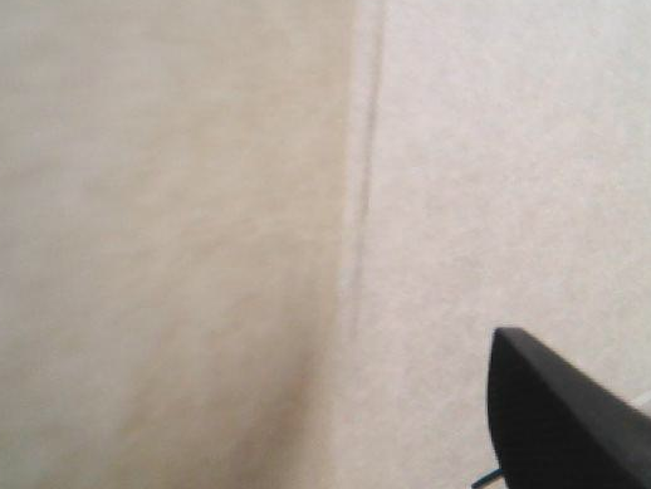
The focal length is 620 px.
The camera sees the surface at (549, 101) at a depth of 179mm.
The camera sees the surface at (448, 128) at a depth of 161mm.
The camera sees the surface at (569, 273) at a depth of 212mm.
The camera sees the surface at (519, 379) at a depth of 103mm.
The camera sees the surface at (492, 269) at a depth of 189mm.
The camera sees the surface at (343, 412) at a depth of 173mm.
